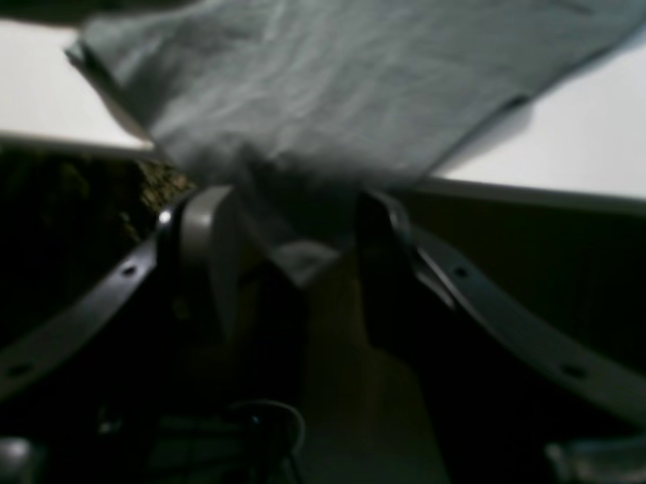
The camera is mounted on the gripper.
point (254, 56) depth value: 6.2 in.
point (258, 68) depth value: 6.1 in.
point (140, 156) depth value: 5.7 in.
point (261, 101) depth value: 5.7 in.
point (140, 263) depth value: 3.1 in.
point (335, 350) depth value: 32.1 in.
